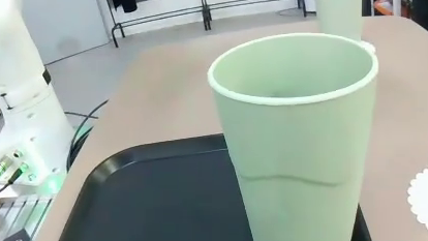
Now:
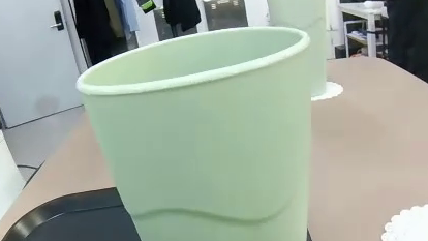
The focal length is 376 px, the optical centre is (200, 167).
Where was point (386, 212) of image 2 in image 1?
[411, 169]
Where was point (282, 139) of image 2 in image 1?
[357, 133]
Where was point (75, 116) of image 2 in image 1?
[98, 56]
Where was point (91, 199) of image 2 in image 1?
[158, 149]
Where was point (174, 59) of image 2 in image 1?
[265, 55]
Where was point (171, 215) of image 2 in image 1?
[278, 180]
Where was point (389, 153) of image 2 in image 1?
[415, 117]
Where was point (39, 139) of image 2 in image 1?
[63, 80]
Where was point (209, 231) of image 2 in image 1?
[303, 190]
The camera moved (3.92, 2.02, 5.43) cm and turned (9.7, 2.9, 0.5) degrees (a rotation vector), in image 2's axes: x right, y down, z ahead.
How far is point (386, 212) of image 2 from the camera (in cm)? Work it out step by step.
Match in image 1: (411, 169)
Lens distortion: too large to triangulate
Estimated depth ≈ 27.4 cm
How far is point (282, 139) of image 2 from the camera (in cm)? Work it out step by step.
Match in image 1: (357, 133)
Lens distortion: too large to triangulate
Estimated depth ≈ 11.4 cm
